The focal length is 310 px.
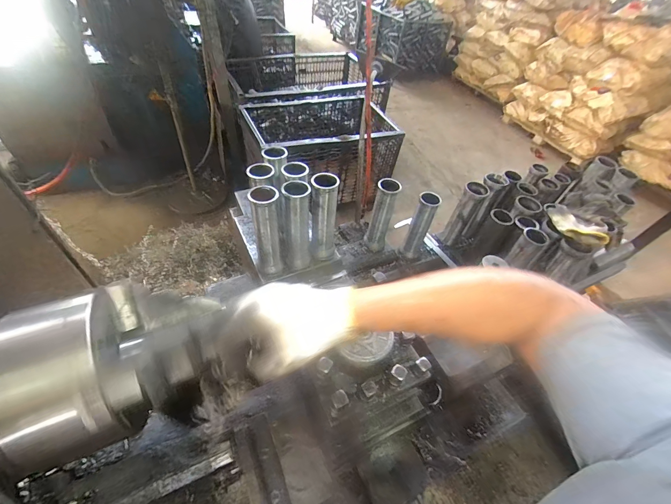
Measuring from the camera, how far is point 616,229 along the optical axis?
69.8 centimetres

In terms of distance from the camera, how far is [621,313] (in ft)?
4.000

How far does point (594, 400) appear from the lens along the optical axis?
0.241 metres

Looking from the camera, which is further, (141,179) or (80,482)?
(141,179)

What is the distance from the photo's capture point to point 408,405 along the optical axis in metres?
0.489

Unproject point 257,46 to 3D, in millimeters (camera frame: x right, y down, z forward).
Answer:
(-574, -1512, 2274)

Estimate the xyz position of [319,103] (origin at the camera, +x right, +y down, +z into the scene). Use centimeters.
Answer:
(-10.8, -97.5, 203.4)

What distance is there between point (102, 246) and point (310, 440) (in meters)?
1.974

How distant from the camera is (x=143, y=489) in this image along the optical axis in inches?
18.21

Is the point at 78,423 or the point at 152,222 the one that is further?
the point at 152,222

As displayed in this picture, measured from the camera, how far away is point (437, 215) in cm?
254.1

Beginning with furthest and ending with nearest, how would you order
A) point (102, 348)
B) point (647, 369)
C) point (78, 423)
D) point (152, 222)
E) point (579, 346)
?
point (152, 222)
point (102, 348)
point (78, 423)
point (579, 346)
point (647, 369)

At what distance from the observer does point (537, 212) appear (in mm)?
716

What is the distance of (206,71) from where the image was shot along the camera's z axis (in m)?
1.872

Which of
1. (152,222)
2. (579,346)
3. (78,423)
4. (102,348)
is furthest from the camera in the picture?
(152,222)

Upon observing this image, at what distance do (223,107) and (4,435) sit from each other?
2044mm

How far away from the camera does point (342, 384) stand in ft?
1.301

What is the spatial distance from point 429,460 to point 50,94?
243.2 centimetres

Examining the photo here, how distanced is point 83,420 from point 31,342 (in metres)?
0.104

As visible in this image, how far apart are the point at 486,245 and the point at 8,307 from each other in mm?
983

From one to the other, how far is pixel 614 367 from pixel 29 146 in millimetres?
2668

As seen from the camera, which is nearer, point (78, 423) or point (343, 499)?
point (78, 423)

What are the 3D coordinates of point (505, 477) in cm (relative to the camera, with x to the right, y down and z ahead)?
(68.0, 90.4, 124.0)
